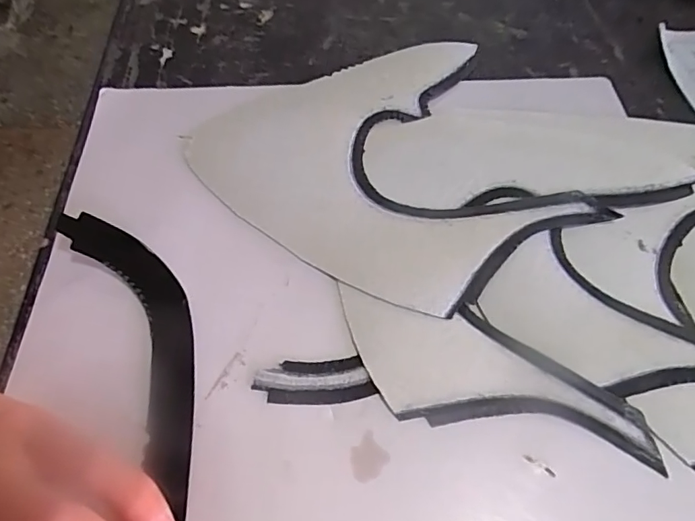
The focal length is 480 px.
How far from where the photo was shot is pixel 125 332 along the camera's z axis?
21.7 cm

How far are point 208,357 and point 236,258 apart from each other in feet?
0.163

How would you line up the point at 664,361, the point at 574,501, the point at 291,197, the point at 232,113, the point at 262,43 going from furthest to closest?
the point at 262,43 → the point at 232,113 → the point at 291,197 → the point at 664,361 → the point at 574,501

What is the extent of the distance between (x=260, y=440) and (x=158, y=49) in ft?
0.878

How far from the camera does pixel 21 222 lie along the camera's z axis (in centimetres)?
122.7

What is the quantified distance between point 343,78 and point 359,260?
0.138m

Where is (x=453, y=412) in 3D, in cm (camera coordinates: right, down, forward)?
(4.3, 6.1, 19.5)

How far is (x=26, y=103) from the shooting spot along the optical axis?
149.1 centimetres

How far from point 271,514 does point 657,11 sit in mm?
414

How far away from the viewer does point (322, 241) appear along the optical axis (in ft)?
0.772

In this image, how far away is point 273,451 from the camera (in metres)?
0.189

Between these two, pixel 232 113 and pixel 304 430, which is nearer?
pixel 304 430

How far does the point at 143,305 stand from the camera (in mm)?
220

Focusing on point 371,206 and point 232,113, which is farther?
point 232,113

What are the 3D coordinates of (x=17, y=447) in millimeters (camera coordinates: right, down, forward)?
(-112, 63, 163)

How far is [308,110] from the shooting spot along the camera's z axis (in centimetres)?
28.5

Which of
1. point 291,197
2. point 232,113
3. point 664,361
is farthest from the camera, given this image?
point 232,113

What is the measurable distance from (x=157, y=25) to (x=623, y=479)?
37.9 cm

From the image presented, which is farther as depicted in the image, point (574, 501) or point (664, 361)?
point (664, 361)

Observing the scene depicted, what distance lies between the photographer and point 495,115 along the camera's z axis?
28.4cm

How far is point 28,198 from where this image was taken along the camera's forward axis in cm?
126.9

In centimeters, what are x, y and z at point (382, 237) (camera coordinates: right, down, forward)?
(1.7, -1.1, 23.3)

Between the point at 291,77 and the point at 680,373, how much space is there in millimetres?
259
